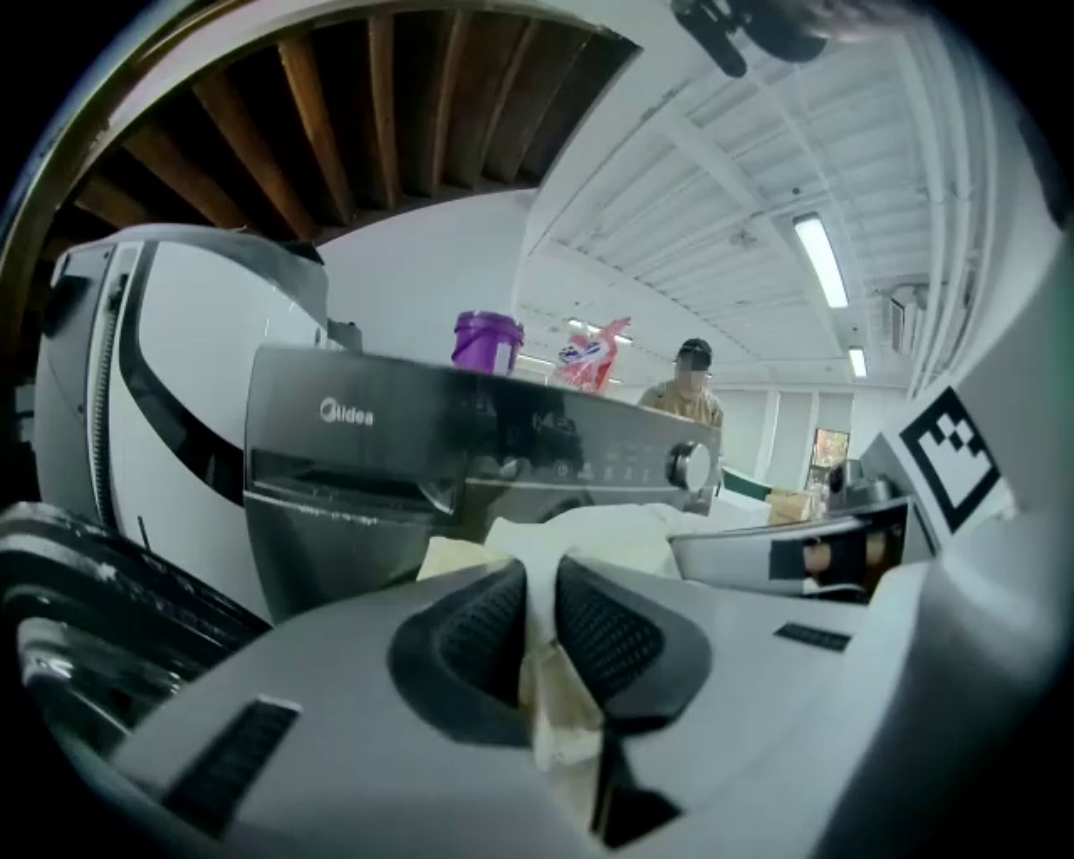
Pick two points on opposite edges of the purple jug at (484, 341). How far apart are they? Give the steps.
Physical size ≈ 14.2 cm
Edge pixels: (455, 338), (520, 346)
Apparent size = √((520 − 455)² + (346 − 338)²) = 65 px
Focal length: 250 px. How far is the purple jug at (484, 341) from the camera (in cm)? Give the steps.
Distance = focal length × physical size / apparent size = 250 × 14.2 / 65 = 54.6 cm
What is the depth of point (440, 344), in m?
1.444
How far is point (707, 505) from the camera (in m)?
0.343
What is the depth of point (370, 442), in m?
0.172
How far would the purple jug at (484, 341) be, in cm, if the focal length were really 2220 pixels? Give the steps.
Distance = focal length × physical size / apparent size = 2220 × 14.2 / 65 = 485.0 cm
